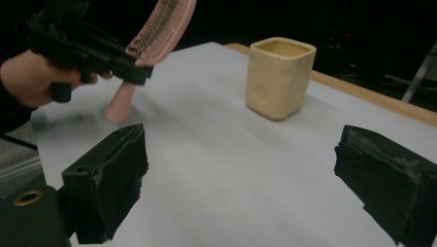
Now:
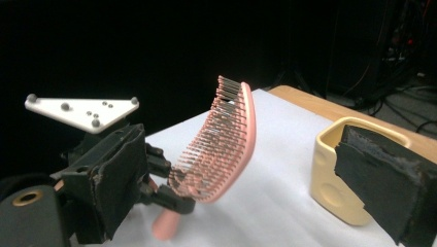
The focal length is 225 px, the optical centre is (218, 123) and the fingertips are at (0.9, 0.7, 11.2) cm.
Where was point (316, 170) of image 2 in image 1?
[250, 75]
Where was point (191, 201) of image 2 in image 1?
[144, 70]
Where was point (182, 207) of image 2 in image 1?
[136, 75]
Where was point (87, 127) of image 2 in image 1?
out of view
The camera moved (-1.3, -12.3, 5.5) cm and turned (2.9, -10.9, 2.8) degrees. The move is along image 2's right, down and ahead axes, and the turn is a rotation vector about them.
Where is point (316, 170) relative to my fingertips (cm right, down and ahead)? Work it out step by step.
Same point in image 1: (250, 75)
Lens distortion: small
With the camera's turn undone = (250, 75) rotated by (-2.9, 10.9, -2.8) degrees = (293, 82)
Disparity in y = 82 - 170 = -88 px
Pixels from centre = 82 - 123 = -41 px
Depth = (focal length * move down - pixels from centre * move ahead) / disparity = (225 * (-12.3) - (-41) * 5.5) / (-88) = (-2767.5 - (-225.5)) / (-88) = -2542 / (-88) = 28.9 cm
Right of the camera ≈ 12.8 cm
Down from the camera ≈ 6.1 cm
Offset = (right, down, depth) - fingertips = (12.8, 6.1, 28.9) - (0.9, 0.7, 11.2) = (11.9, 5.4, 17.7) cm
Would closing now pinch that exact spot? no
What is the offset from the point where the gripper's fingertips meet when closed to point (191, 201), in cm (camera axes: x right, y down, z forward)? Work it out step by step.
Same point in image 1: (144, 70)
Lens distortion: small
With the camera's turn undone = (144, 70) rotated by (-2.9, 10.9, -2.8) degrees = (188, 86)
Disparity in y = 86 - 201 = -115 px
Pixels from centre = 86 - 123 = -37 px
Depth = (focal length * move down - pixels from centre * move ahead) / disparity = (225 * (-12.3) - (-37) * 5.5) / (-115) = (-2767.5 - (-203.5)) / (-115) = -2564 / (-115) = 22.3 cm
Right of the camera = (x - centre x) * depth / focal length = (191 - 218) * 22.3 / 225 = -2.7 cm
Down from the camera = (y - centre y) * depth / focal length = (201 - 123) * 22.3 / 225 = 7.7 cm
Offset = (right, down, depth) - fingertips = (-2.7, 7.7, 22.3) - (0.9, 0.7, 11.2) = (-3.6, 7.0, 11.1) cm
Would closing now pinch that exact spot? no
